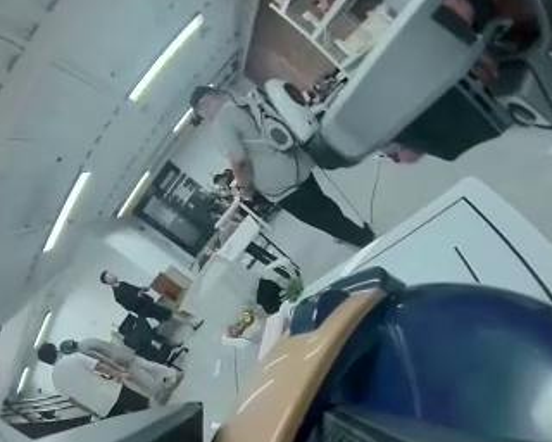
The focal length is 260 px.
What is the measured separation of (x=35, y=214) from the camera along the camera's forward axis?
2.646 m

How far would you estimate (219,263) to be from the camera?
1.636 meters

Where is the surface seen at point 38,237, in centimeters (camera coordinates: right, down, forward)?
(-340.9, 5.8, 296.9)

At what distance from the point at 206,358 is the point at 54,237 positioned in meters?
2.506

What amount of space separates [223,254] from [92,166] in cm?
320.6

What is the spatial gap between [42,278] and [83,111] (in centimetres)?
300.9

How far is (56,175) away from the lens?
2.693 metres

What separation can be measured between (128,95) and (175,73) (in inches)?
65.94

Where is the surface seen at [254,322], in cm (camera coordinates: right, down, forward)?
(-12.0, 56.3, 137.8)

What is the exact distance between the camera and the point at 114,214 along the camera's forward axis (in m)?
4.820

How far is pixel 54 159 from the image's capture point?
2.500 meters

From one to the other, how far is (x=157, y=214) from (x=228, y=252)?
3.882 meters

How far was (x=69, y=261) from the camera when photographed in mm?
4187

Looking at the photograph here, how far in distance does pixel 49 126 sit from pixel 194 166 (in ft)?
10.760

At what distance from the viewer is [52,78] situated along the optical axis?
1.737m

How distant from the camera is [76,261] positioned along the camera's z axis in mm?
4202

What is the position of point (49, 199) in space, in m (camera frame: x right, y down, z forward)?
(-2.963, -0.438, 2.818)

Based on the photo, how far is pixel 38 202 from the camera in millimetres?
2610
